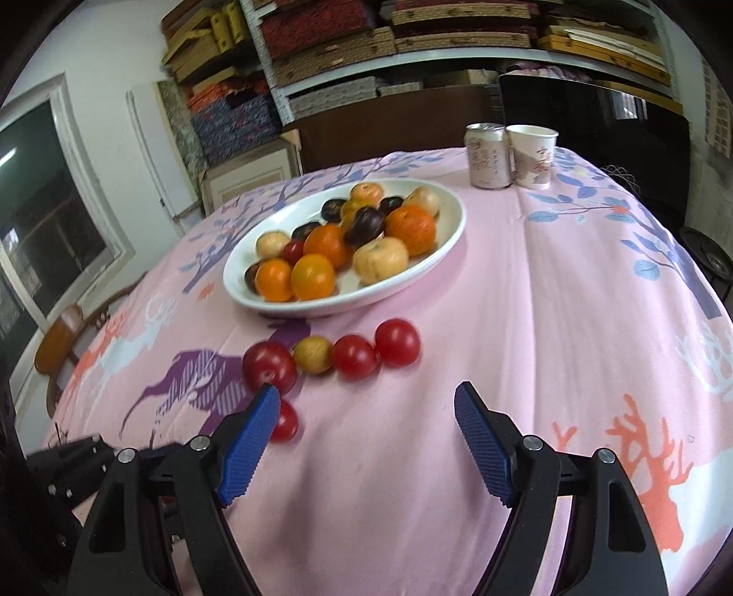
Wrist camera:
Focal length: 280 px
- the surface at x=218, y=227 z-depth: 0.517 m
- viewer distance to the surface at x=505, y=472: 0.064 m
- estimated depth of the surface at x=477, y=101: 0.792 m
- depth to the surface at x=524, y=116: 0.712 m
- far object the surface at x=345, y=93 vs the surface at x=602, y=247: the surface at x=345, y=93
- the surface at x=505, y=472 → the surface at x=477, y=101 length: 1.183 m
